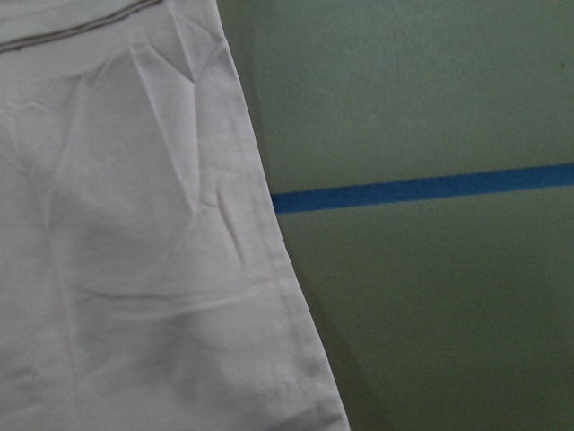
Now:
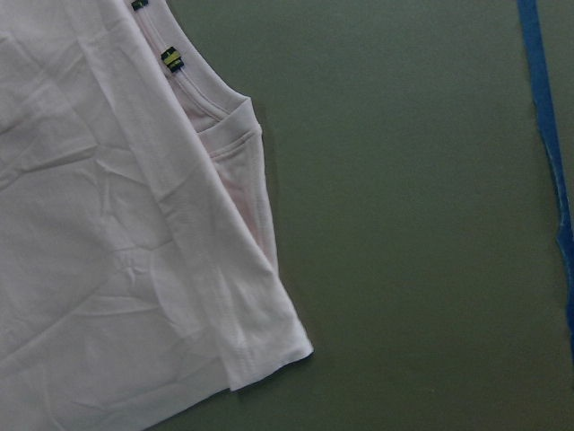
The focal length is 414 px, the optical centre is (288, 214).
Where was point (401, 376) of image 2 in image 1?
out of view
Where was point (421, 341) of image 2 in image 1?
out of view
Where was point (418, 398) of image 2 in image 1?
out of view
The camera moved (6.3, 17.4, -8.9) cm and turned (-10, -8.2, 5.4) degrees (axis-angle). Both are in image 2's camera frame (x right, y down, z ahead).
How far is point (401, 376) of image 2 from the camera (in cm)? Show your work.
Same point in image 1: out of view, so can't triangulate
Estimated depth ≈ 26.7 cm
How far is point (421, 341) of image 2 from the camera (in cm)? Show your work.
Same point in image 1: out of view, so can't triangulate
Estimated depth ≈ 26.3 cm
